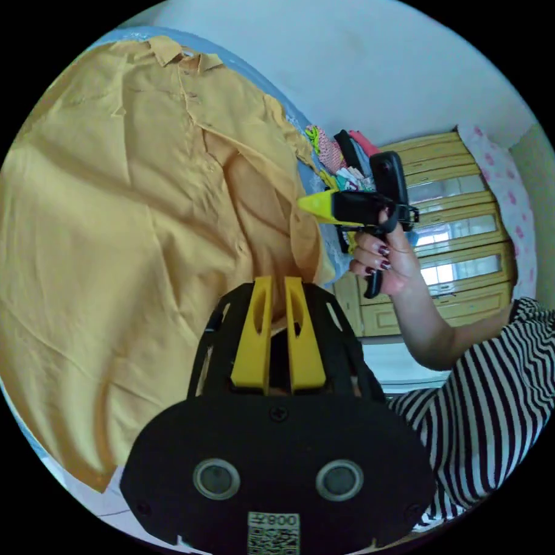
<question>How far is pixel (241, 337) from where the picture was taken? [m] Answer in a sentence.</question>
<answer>By my estimate, pixel (241, 337) is 0.077 m from the camera.</answer>
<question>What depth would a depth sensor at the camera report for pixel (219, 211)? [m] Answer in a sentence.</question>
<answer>In this image, the depth of pixel (219, 211) is roughly 0.167 m.</answer>
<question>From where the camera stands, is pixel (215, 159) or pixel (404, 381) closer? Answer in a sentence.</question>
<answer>From the camera's viewpoint, the closer of pixel (215, 159) and pixel (404, 381) is pixel (215, 159).</answer>
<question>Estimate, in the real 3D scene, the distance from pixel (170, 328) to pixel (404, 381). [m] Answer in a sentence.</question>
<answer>In the real scene, pixel (170, 328) and pixel (404, 381) are separated by 2.048 m, point to point.</answer>
